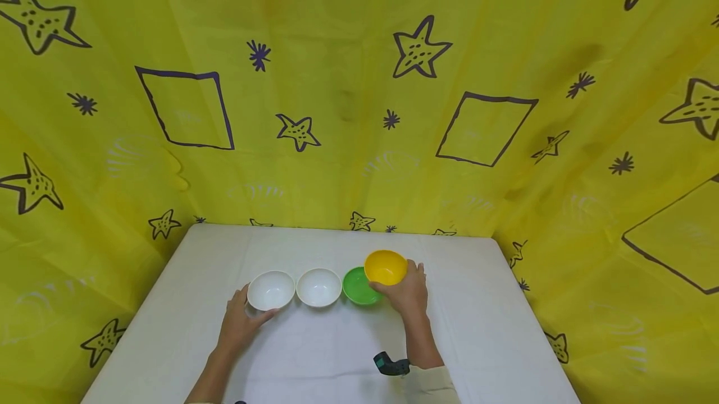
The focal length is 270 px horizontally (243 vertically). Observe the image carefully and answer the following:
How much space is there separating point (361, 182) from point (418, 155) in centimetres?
16.8

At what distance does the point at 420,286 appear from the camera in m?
0.551

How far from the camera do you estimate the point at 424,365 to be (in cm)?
43.9

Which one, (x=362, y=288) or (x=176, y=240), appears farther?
(x=176, y=240)

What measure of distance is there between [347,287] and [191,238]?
496mm

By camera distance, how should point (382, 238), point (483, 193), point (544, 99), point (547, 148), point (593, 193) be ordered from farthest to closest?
point (382, 238)
point (483, 193)
point (547, 148)
point (593, 193)
point (544, 99)

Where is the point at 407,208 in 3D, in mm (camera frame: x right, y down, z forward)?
(157, 21, 790)

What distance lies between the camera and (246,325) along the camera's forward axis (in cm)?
55.1

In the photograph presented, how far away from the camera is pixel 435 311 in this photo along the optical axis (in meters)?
0.682

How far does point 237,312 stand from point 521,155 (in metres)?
0.758

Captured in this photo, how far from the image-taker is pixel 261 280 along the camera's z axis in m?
0.653

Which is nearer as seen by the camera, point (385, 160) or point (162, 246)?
point (385, 160)

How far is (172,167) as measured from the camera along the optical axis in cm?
66.3

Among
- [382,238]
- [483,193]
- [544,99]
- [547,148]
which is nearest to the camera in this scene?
[544,99]

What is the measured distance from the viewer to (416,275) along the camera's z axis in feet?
1.905

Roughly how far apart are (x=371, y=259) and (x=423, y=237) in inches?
11.84

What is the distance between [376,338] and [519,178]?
57.7 cm

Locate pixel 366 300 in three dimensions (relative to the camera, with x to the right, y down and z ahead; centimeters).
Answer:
(3.0, 28.9, 70.1)

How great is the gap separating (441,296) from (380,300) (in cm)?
17.0

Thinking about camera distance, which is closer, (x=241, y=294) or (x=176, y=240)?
(x=241, y=294)

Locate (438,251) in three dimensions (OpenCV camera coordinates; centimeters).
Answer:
(26.4, 17.1, 84.0)

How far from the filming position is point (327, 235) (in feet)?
2.841

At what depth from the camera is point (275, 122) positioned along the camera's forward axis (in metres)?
0.576
